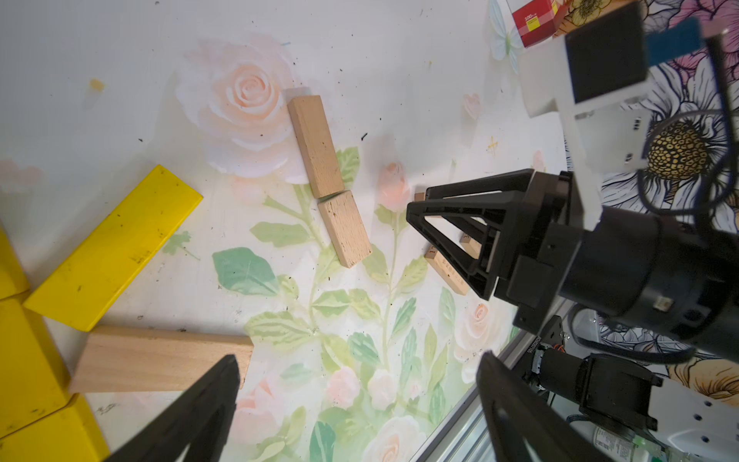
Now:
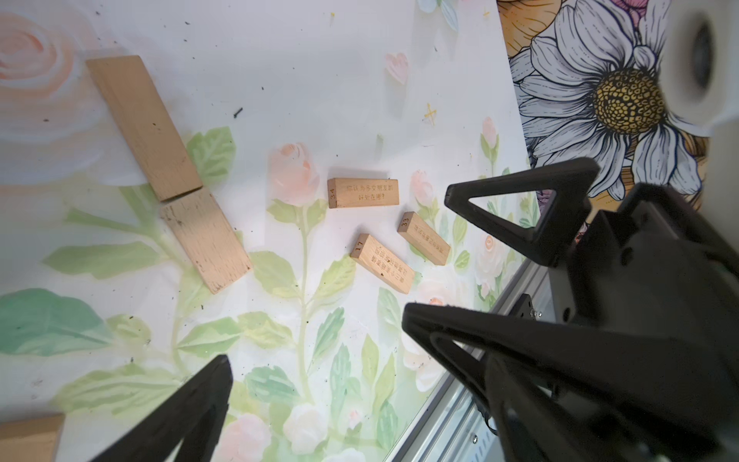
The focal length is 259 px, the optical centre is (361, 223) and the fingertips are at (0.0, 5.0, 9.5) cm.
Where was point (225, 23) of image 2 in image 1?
[363, 69]
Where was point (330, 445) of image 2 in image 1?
[397, 408]
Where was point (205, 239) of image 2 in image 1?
[347, 227]
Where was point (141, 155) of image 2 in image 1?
[314, 164]
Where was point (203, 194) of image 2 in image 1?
[348, 195]
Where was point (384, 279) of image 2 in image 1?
[447, 280]
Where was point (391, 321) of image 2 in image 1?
[448, 317]
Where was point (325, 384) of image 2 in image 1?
[398, 358]
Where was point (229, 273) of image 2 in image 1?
[358, 254]
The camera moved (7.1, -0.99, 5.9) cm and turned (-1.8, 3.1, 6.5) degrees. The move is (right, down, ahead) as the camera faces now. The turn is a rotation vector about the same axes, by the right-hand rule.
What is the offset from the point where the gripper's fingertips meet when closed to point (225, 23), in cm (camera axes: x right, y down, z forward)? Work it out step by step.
In image 1: (363, 69)
Lens distortion: small
Without the rotation = (363, 69) rotated by (1.8, -3.1, -6.5) degrees = (331, 59)
Shift in x = 331 − 225 = 106 px
Pixels from centre = 331 − 361 = -30 px
Depth = (focal length × move right − pixels from centre × move ahead) / shift = (259 × 7.1 − (-30) × 5.9) / 106 = (1838.9 − (-177)) / 106 = 2015.9 / 106 = 19.0 cm
Right of the camera ≈ -9.9 cm
Down from the camera ≈ -13.7 cm
Offset = (right, down, depth) − fingertips = (-9.9, -13.7, 19.0) − (0.0, 5.0, 9.5) = (-9.9, -18.7, 9.5) cm
Between the fingers? no
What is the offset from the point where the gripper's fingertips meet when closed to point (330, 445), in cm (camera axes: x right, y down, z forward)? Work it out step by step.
In image 1: (397, 408)
Lens distortion: small
Without the rotation = (397, 408) rotated by (1.8, -3.1, -6.5) degrees = (402, 390)
Shift in x = 402 − 330 = 72 px
Pixels from centre = 402 − 361 = 41 px
Depth = (focal length × move right − pixels from centre × move ahead) / shift = (259 × 7.1 − 41 × 5.9) / 72 = (1838.9 − 241.9) / 72 = 1597 / 72 = 22.2 cm
Right of the camera ≈ -2.6 cm
Down from the camera ≈ 17.8 cm
Offset = (right, down, depth) − fingertips = (-2.6, 17.8, 22.2) − (0.0, 5.0, 9.5) = (-2.6, 12.8, 12.7) cm
Between the fingers? no
